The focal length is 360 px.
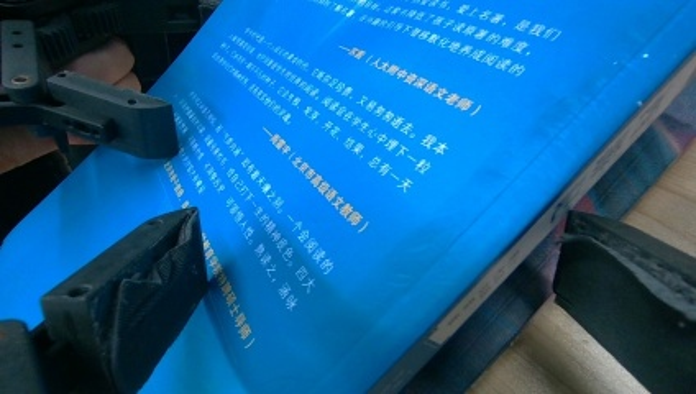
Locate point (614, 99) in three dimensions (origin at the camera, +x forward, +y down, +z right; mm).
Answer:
(70, -20, 53)

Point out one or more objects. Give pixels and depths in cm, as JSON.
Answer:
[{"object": "book", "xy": [394, 148], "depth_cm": 7.8}, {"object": "light wooden table", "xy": [567, 352], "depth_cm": 13.2}]

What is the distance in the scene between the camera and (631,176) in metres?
0.12

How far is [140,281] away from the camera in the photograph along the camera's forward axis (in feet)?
0.20

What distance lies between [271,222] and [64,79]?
0.314ft

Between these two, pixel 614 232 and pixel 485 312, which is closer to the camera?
pixel 614 232

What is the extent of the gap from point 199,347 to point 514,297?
0.10 m

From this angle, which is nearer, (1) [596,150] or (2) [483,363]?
(1) [596,150]

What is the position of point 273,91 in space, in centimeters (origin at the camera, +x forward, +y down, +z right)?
(12.4, -3.7, -2.5)

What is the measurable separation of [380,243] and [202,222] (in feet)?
0.18

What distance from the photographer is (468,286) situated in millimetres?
61

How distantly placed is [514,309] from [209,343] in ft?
0.32

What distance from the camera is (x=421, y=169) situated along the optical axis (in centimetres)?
7.3

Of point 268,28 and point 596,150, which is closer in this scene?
point 596,150

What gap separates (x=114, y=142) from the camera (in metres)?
0.13

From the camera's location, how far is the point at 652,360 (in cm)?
6.2

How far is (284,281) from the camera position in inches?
2.98

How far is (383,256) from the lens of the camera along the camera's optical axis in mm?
68
